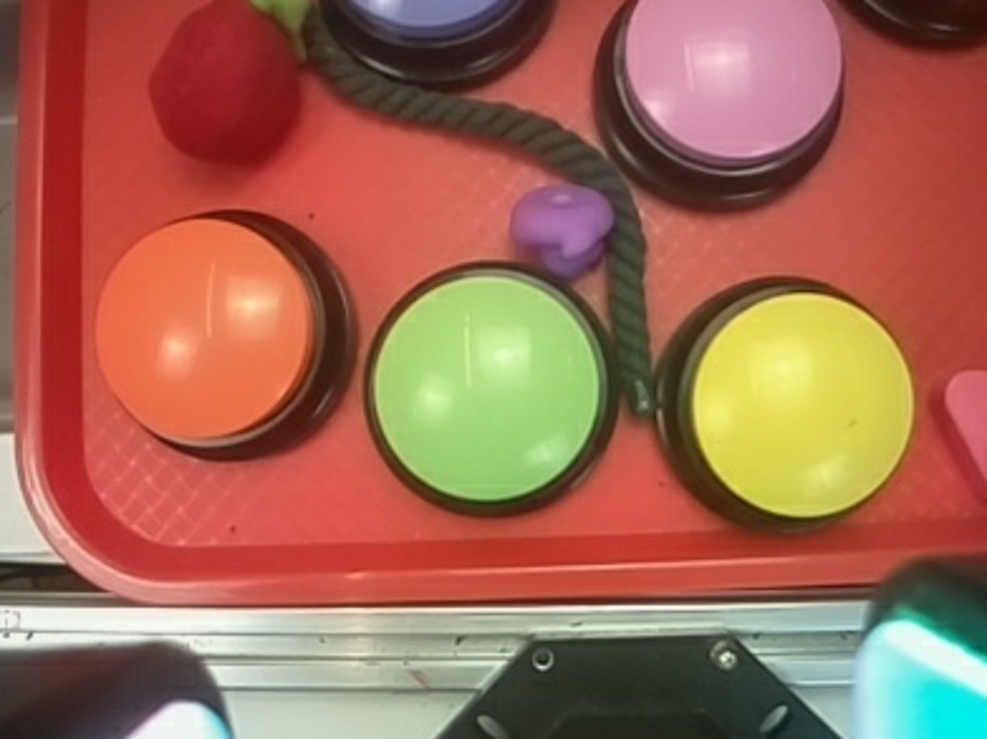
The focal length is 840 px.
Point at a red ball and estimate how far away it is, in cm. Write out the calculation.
Pixel: (225, 84)
Edge pixels: (181, 153), (273, 23)
Apparent size = sqrt((273 - 181)**2 + (153 - 23)**2) = 159 px
Physical size ~ 5.0 cm
Distance = focal length * physical size / apparent size = 840 * 5.0 / 159 = 26.4 cm
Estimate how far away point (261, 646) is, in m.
0.27
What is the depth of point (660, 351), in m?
0.28
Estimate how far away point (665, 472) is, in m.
0.28
